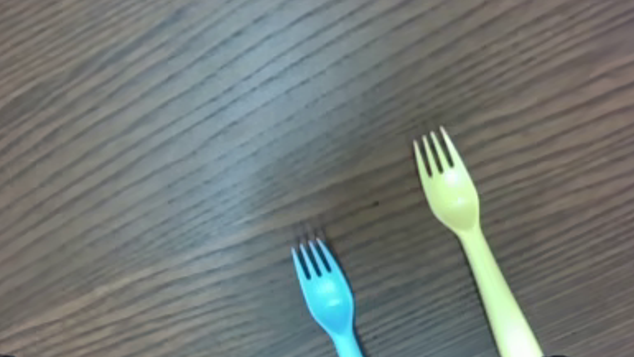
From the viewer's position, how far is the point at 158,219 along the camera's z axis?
11.74 inches

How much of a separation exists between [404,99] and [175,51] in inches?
4.99

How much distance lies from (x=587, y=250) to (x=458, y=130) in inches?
3.82

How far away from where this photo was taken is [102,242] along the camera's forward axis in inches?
11.78

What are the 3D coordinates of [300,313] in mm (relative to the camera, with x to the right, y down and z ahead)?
(-10, 77, 305)

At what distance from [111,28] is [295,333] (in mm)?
200

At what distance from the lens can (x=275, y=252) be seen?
301 mm

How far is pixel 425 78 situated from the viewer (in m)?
0.29

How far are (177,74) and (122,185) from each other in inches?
2.75

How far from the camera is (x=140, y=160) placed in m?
0.29

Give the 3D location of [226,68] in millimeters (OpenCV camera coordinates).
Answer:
(-50, -60, 290)

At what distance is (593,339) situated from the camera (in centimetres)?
30.9

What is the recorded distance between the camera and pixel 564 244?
0.994ft

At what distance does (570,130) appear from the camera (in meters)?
0.30

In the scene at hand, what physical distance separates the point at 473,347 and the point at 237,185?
16.2 centimetres

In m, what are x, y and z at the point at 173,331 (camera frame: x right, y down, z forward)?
(-0.084, 0.090, 0.306)

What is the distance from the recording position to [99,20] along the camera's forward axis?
286mm

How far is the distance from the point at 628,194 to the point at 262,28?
8.49 inches
